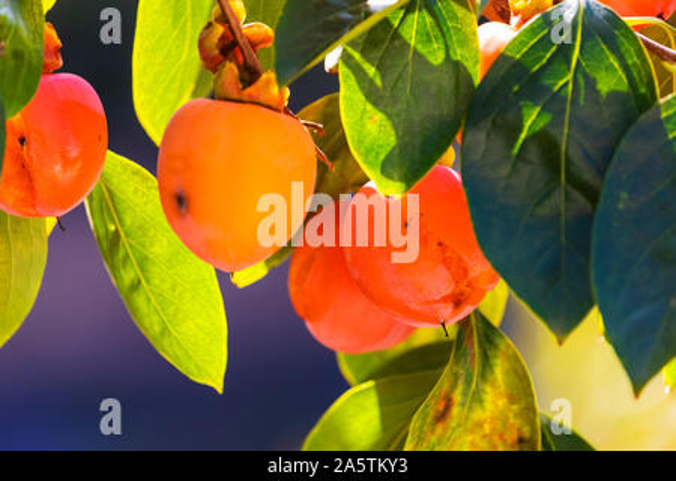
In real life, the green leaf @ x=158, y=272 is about 11.4 cm long.
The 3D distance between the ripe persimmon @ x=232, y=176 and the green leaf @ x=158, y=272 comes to 12.6 cm.
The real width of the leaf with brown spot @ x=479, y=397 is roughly 5.2 cm.
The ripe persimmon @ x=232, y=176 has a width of 6.1 cm.
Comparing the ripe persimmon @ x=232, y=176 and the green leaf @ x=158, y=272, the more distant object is the green leaf.
